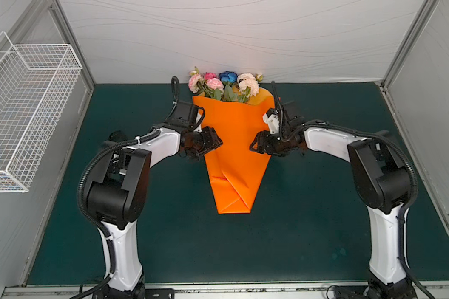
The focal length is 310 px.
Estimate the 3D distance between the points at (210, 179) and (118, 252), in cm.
41.0
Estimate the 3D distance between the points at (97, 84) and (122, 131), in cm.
29.0
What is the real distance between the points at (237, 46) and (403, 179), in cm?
73.3
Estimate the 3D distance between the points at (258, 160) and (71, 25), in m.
0.775
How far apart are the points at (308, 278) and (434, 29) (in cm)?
86.9
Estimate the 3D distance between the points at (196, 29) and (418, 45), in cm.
78.1
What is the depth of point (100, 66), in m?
1.206
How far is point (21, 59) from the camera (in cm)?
79.9
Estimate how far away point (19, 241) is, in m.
0.834
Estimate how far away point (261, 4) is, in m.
1.001
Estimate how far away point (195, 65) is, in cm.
121.2
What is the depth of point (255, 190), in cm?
94.1
